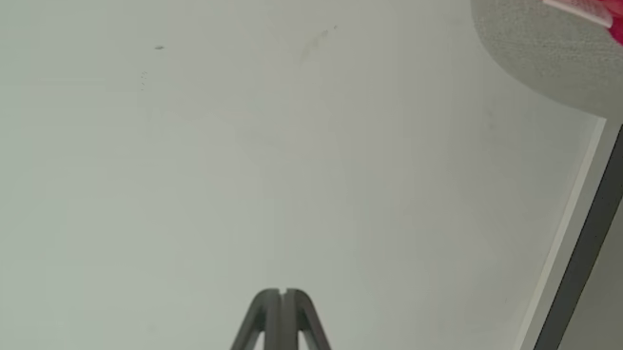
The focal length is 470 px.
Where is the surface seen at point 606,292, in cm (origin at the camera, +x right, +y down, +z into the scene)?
(41.9, 16.5, 64.9)

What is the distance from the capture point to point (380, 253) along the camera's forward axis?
616 mm

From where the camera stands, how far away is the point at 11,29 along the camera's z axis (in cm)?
51.3

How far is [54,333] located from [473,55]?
25.38 inches

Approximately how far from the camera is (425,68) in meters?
0.569

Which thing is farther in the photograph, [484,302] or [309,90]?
[484,302]

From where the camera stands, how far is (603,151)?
610 mm

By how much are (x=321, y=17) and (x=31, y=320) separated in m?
0.538

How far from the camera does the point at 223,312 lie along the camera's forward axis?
61.3 cm

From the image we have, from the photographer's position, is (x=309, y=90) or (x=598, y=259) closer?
(x=309, y=90)

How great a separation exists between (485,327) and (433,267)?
0.137 meters

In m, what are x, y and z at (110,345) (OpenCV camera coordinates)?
(-0.287, 0.239, 0.609)

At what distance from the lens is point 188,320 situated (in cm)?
61.0

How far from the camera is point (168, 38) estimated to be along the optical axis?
1.743ft

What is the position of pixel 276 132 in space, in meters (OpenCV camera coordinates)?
(-0.043, -0.048, 0.566)

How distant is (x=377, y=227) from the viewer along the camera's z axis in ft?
1.992

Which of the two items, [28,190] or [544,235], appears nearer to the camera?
[28,190]

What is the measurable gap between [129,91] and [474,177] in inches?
16.77

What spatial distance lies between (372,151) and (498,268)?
0.818ft

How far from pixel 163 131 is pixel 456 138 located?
35.1 centimetres

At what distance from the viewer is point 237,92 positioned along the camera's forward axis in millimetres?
552
